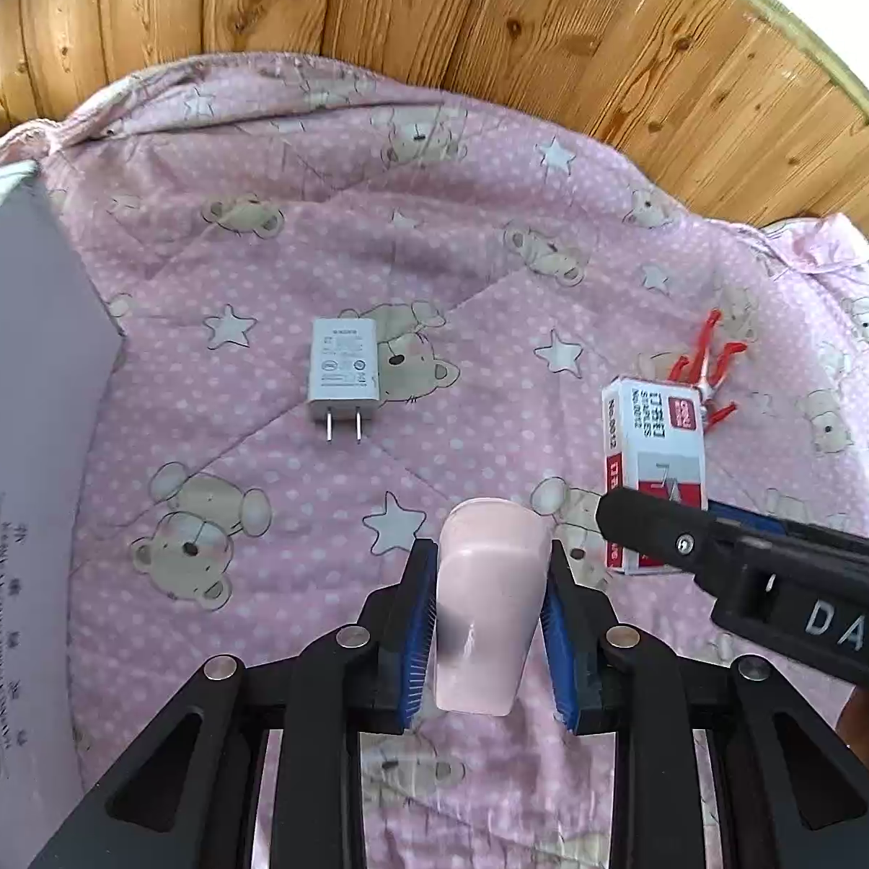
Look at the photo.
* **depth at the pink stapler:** 0.092 m
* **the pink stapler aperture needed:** 0.024 m
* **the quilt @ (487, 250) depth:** 0.240 m
